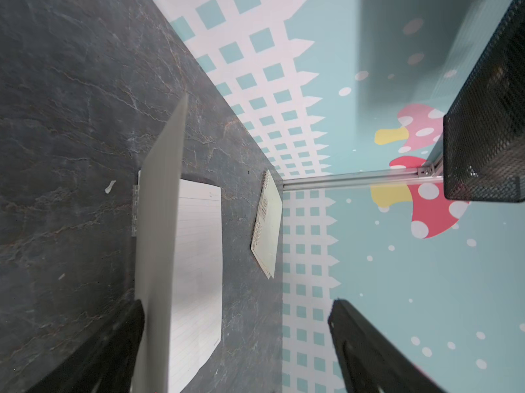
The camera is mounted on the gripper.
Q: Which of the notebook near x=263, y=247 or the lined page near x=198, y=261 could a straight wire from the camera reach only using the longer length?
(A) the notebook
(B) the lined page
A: A
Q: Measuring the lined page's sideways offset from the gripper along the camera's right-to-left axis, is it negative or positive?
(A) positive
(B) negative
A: A
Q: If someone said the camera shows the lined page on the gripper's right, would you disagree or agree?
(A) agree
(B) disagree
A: B
